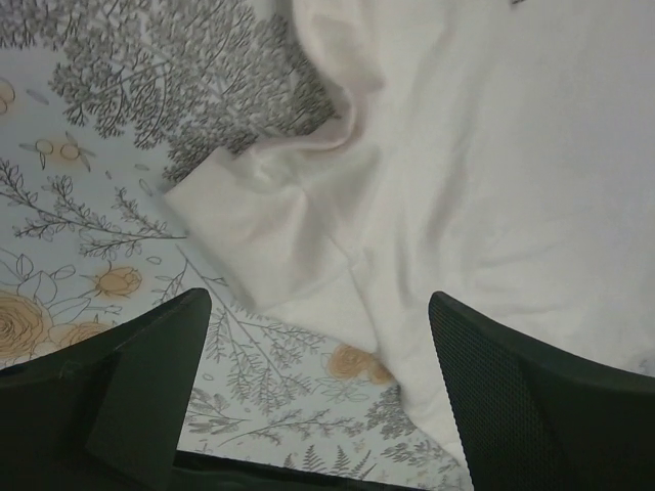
How far is the spot at [597, 315] from where the picture was taken, in mm?
437
In the actual world, the spot at [197, 401] is how far from the spot at [597, 315], in mm?
425
how much deeper in the frame is the spot at [565, 224] than the spot at [197, 401]
(Unit: mm)
75
Which is nearer in depth, the spot at [553, 261] or the spot at [82, 125]?
spot at [82, 125]
